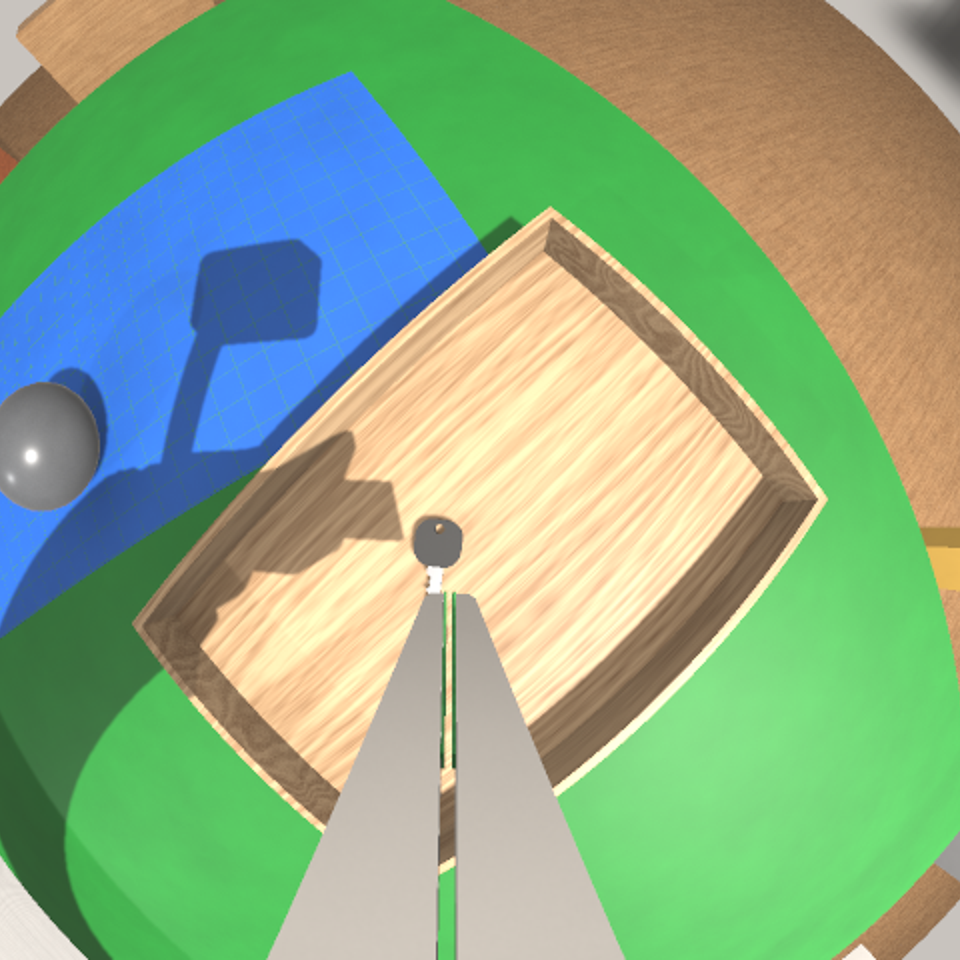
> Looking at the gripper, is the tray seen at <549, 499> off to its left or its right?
Right.
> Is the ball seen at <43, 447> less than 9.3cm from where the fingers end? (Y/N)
N.
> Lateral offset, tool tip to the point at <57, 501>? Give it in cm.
Left 19.3cm.
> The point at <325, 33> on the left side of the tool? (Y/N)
Y.
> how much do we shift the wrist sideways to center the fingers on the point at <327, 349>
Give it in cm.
Left 5.7cm.
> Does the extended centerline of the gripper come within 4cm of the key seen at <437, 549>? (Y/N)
N.
